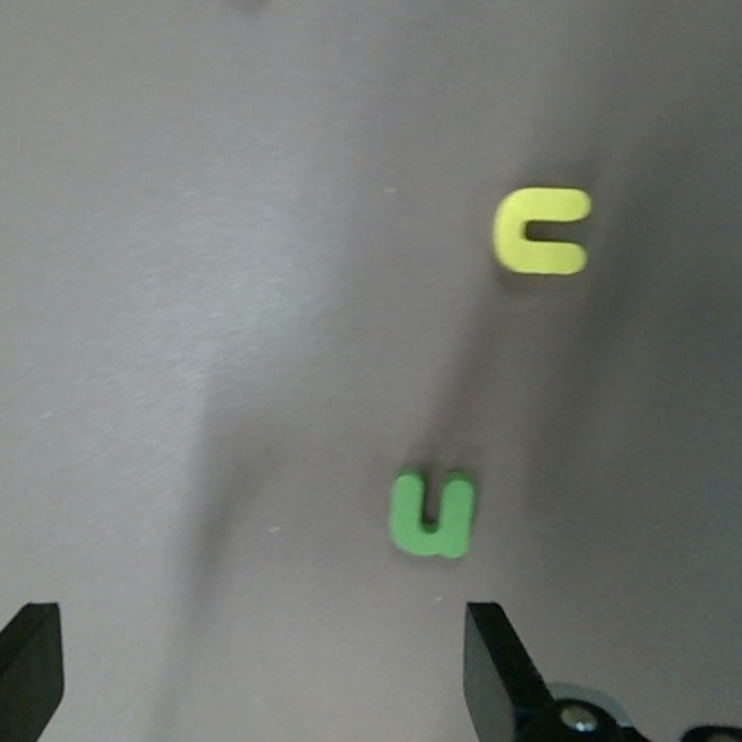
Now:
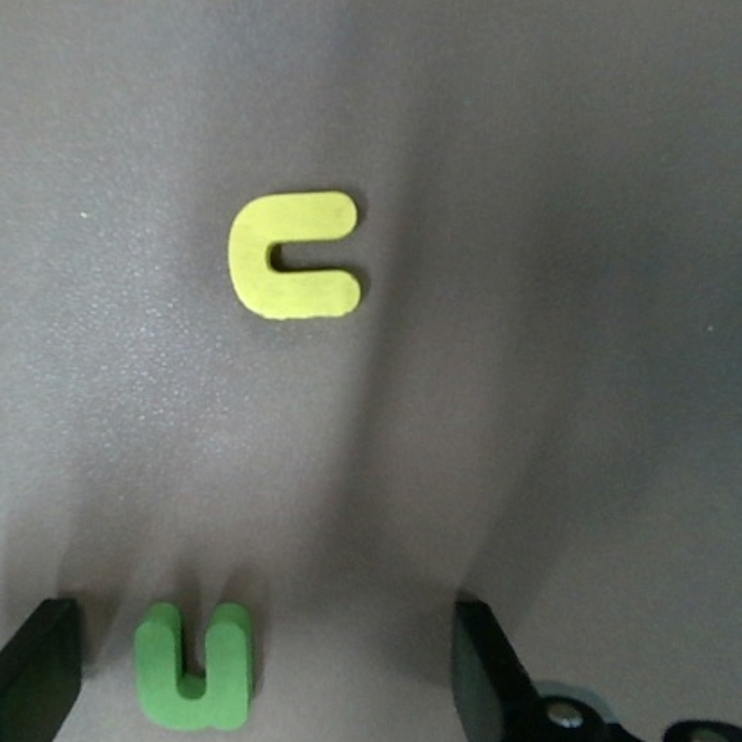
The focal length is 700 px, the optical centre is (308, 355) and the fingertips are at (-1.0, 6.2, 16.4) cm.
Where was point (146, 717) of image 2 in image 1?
[396, 542]
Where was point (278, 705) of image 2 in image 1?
[486, 546]
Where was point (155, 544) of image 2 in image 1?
[407, 425]
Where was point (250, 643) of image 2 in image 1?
[474, 497]
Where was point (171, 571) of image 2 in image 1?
[417, 446]
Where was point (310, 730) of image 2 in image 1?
[509, 565]
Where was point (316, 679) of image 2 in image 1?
[516, 530]
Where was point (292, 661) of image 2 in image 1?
[501, 516]
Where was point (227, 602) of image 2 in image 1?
[458, 470]
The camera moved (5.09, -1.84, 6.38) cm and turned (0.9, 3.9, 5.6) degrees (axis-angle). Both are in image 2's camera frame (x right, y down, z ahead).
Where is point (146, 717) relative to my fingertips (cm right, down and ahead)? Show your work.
Match in image 1: (396, 542)
Lens distortion: small
With the camera's turn undone = (396, 542) rotated by (-0.9, -3.9, -5.6) degrees = (367, 545)
Disparity in x = 367 - 146 = 221 px
Pixels from centre = 367 - 308 = 59 px
Depth = (focal length × move right - pixels from centre × move ahead) / disparity = (700 × 5.09 - 59 × 6.38) / 221 = (3563 - 376.42) / 221 = 3186.58 / 221 = 14.4 cm
Right of the camera = (x - centre x) × depth / focal length = (146 - 308) × 14.4 / 700 = -3.3 cm
Down from the camera = (y - centre y) × depth / focal length = (717 - 355) × 14.4 / 700 = 7.4 cm
From the fingertips = (right, down, depth) - fingertips = (-3.3, 7.4, 14.4) - (-1.0, 6.2, 16.4) = (-2.3, 1.2, -2.0) cm
Between the fingers? maybe
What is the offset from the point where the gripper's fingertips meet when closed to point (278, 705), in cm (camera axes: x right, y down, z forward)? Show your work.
Match in image 1: (486, 546)
Lens distortion: small
With the camera's turn undone = (486, 546) rotated by (-0.9, -3.9, -5.6) degrees = (455, 539)
Disparity in x = 455 - 278 = 177 px
Pixels from centre = 455 - 308 = 147 px
Depth = (focal length × move right - pixels from centre × move ahead) / disparity = (700 × 5.09 - 147 × 6.38) / 177 = (3563 - 937.86) / 177 = 2625.14 / 177 = 14.8 cm
Right of the camera = (x - centre x) × depth / focal length = (278 - 308) × 14.8 / 700 = -0.6 cm
Down from the camera = (y - centre y) × depth / focal length = (705 - 355) × 14.8 / 700 = 7.4 cm
From the fingertips = (right, down, depth) - fingertips = (-0.6, 7.4, 14.8) - (-1.0, 6.2, 16.4) = (0.4, 1.2, -1.6) cm
Between the fingers? maybe
